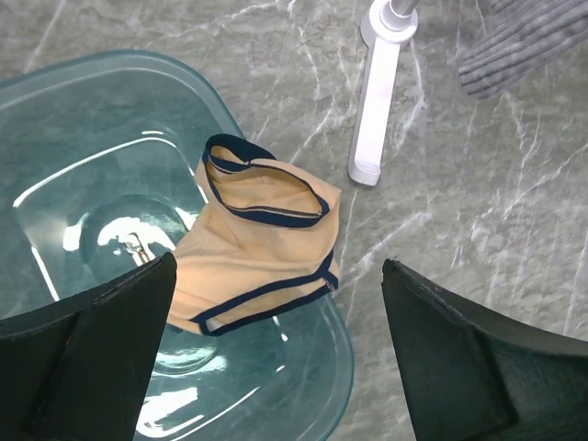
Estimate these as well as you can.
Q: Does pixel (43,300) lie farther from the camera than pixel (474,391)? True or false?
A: true
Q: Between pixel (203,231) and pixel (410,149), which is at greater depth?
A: pixel (410,149)
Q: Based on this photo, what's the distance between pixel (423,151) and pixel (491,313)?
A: 0.348 m
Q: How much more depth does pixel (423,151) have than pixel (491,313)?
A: 0.317 m
